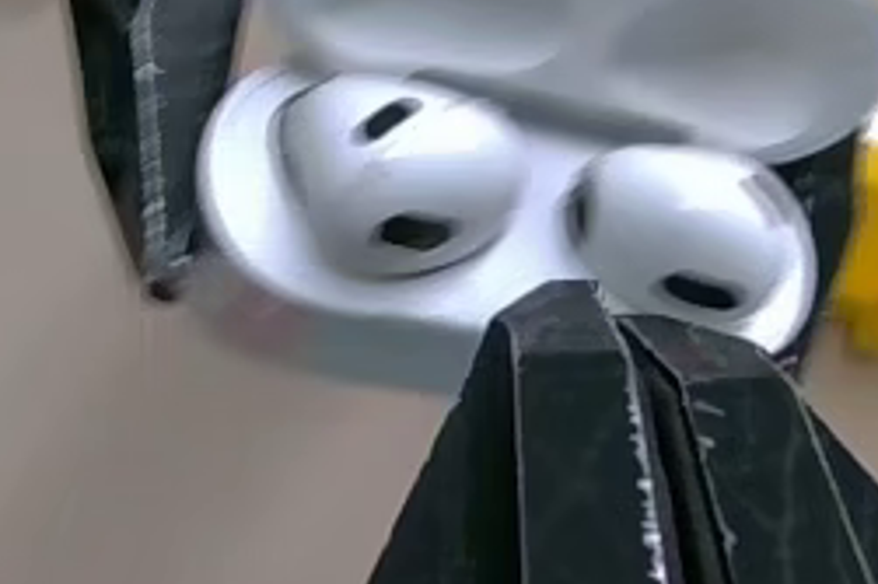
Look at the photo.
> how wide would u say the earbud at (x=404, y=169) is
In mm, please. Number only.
17
